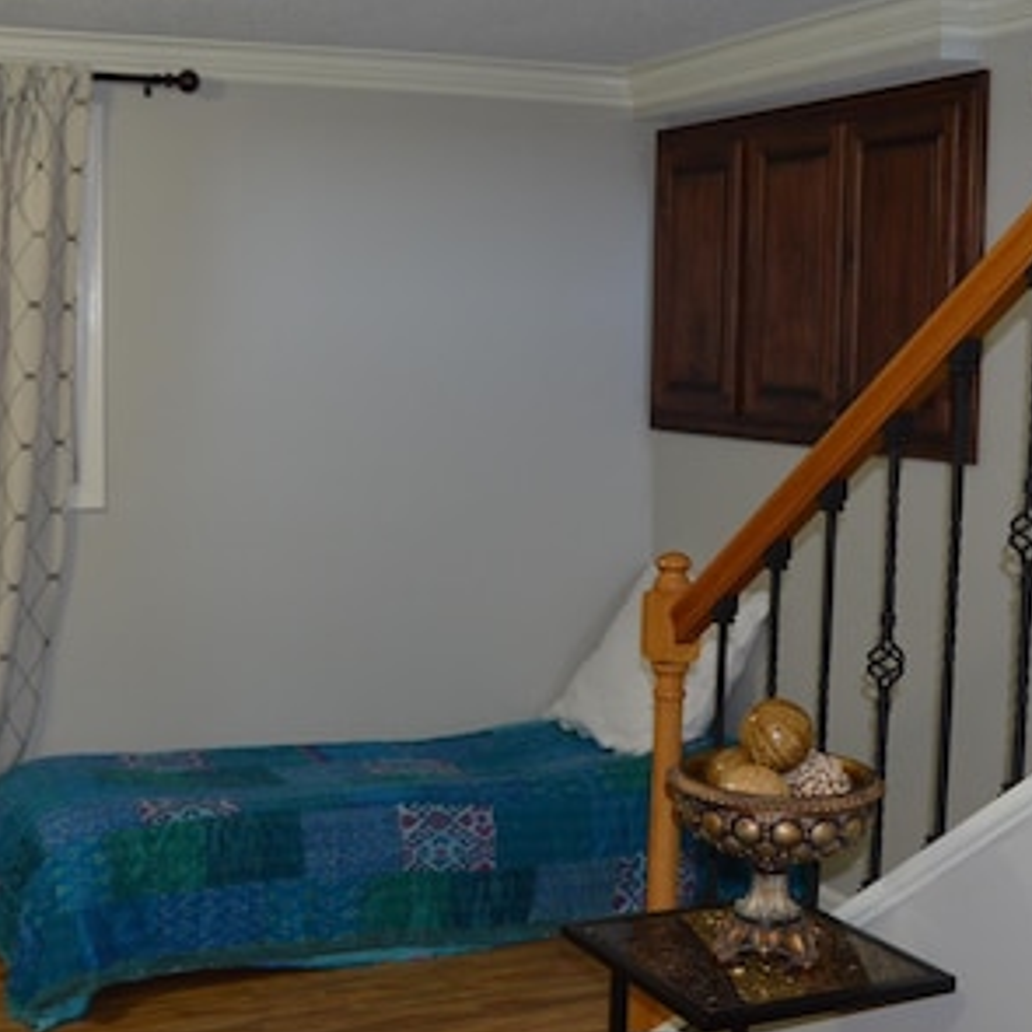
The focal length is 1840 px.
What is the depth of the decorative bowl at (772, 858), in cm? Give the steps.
Opposite edges: (717, 755), (717, 956)
Actual span: about 25.7 cm
Span in the image = 956 - 755 = 201 px
Distance = focal length * actual span / span in the image = 1840 * 25.7 / 201 = 235.3 cm
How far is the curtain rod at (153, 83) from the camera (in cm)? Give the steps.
Opposite edges: (92, 81), (203, 81)
Actual span: about 29.0 cm
Span in the image = 203 - 92 = 111 px
Distance = focal length * actual span / span in the image = 1840 * 29.0 / 111 = 480.7 cm
